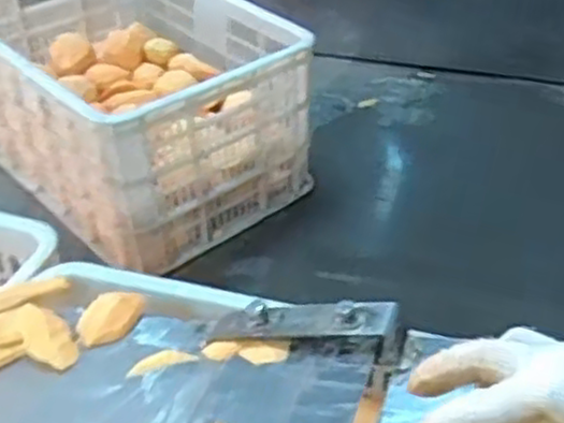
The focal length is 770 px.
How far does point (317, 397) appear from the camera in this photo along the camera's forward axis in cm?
51.7

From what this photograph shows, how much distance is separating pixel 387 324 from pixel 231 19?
824 millimetres

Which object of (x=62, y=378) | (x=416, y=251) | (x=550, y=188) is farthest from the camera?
(x=416, y=251)

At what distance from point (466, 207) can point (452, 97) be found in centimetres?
23.0

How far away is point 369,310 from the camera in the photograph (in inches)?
21.10

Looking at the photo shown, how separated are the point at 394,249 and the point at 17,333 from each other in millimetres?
1078

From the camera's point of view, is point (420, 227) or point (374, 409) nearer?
point (374, 409)

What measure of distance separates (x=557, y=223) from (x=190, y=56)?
31.30 inches

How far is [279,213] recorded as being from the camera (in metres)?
1.247

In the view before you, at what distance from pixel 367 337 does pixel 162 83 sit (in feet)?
2.840

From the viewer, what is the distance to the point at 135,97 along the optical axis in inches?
51.36

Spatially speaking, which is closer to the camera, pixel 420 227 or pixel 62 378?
pixel 62 378

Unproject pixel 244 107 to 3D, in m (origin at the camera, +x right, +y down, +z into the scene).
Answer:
(-0.054, -0.151, 1.119)

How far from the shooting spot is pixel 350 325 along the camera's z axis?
1.755ft

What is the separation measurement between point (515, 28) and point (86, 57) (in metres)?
0.820

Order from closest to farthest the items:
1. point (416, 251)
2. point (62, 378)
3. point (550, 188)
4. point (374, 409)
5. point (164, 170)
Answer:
1. point (62, 378)
2. point (374, 409)
3. point (164, 170)
4. point (550, 188)
5. point (416, 251)

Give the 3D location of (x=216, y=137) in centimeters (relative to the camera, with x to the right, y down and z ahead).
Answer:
(-9.1, -10.5, 110.1)

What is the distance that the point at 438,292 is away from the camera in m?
1.655

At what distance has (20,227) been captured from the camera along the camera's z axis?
788 millimetres

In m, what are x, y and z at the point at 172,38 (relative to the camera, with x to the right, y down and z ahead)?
(-0.196, -0.314, 1.397)

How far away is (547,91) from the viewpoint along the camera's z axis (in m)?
1.498

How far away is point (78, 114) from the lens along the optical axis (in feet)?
3.227

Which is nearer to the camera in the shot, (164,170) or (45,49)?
(164,170)
